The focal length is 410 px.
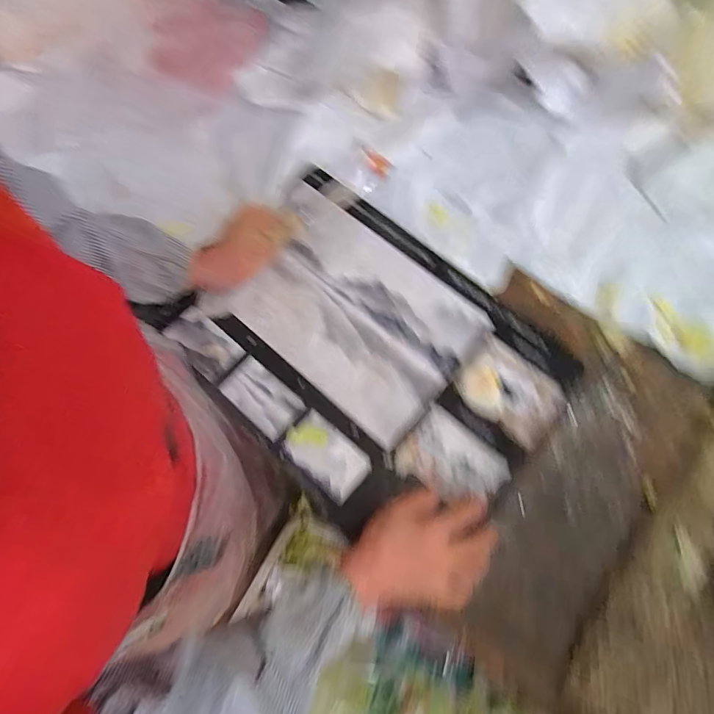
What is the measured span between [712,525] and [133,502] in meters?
0.591

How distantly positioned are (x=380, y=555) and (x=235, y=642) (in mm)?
162

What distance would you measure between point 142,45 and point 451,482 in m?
0.745

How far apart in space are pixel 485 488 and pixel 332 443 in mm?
185

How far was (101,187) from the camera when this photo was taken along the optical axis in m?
0.587

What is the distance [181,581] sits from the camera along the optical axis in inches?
16.79

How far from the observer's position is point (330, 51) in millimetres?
659

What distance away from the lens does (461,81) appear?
2.164 ft

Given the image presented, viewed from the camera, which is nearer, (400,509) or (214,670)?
(214,670)

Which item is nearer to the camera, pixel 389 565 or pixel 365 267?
pixel 389 565

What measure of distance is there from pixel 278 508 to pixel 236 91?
648mm

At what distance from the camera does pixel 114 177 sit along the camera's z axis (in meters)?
0.586

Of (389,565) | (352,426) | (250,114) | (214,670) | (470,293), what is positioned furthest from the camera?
(250,114)

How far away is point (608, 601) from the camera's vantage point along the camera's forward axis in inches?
17.50

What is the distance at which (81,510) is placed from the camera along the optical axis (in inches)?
8.60

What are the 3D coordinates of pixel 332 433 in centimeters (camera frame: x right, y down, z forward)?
(-2.9, 9.1, 49.1)

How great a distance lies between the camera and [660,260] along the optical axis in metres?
0.590

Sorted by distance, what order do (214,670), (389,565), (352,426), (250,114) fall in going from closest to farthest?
(214,670), (389,565), (352,426), (250,114)

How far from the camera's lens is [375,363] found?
20.64 inches

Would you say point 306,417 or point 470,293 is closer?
point 306,417

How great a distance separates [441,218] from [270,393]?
35.0cm

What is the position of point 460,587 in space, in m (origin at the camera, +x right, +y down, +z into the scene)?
(0.109, 0.240, 0.430)

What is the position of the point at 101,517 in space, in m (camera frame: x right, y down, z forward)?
(-0.144, 0.091, 0.233)
